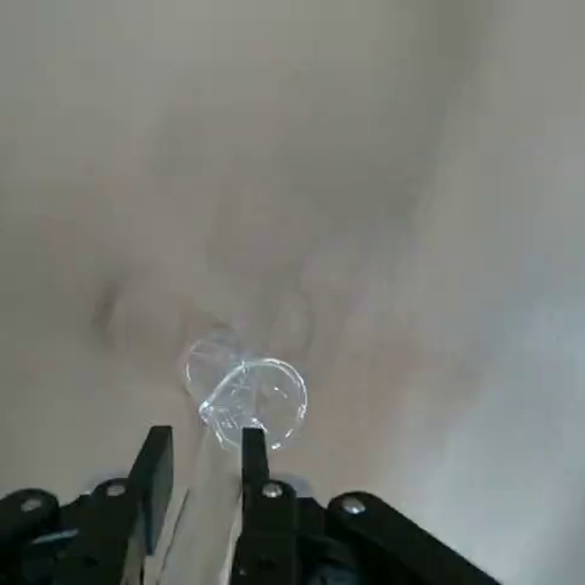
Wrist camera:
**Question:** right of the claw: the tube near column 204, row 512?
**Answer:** no

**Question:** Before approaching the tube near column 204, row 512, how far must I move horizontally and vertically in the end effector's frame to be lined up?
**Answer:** 0.012 m to the left, 0.097 m down

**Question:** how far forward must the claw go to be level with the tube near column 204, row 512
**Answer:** 0.123 m

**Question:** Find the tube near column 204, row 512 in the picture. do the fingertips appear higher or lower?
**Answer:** higher

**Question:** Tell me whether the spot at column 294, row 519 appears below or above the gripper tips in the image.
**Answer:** below

